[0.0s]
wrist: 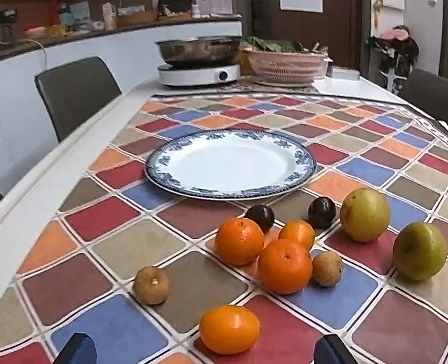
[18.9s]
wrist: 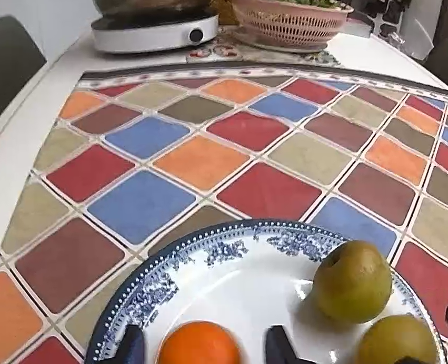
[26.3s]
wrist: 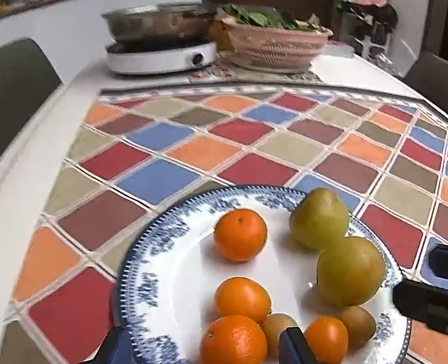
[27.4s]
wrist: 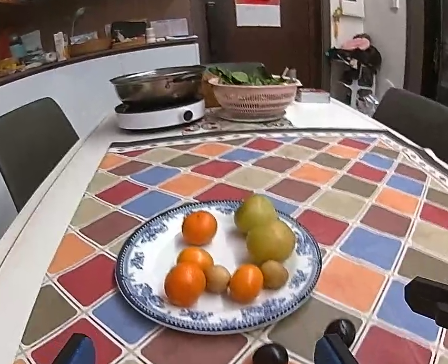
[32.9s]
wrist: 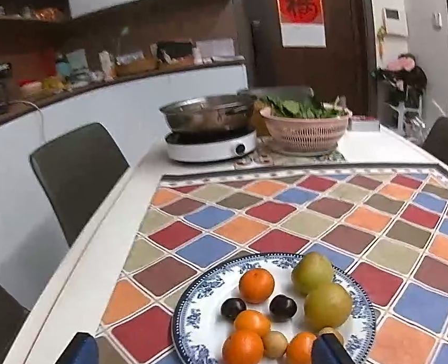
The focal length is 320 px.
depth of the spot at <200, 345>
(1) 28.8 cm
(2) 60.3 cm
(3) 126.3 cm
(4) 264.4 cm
1
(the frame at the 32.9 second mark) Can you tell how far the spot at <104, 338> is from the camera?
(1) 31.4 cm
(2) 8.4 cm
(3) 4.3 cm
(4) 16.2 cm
1
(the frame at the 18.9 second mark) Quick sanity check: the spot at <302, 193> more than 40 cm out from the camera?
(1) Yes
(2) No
2
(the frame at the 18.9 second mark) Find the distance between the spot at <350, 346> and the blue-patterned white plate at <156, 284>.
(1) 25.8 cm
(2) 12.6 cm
2
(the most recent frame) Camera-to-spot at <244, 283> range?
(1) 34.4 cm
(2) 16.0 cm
1
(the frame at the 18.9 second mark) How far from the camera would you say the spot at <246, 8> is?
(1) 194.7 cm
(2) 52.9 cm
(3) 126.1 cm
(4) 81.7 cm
2
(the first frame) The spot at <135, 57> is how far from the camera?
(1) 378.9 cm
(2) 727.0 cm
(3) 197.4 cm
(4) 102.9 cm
3
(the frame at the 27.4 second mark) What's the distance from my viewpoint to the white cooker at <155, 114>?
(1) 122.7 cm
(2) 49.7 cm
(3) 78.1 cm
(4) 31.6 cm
3
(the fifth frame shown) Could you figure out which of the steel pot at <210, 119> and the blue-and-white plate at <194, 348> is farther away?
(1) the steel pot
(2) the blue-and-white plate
1
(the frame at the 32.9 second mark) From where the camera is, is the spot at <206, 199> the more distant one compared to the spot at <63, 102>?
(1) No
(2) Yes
1
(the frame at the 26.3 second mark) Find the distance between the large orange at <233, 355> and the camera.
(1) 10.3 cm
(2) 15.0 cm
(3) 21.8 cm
2
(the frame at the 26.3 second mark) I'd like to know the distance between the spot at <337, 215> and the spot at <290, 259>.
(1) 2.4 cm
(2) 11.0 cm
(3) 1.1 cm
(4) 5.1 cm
4
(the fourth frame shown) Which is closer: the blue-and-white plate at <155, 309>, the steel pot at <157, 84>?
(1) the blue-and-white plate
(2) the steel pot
1
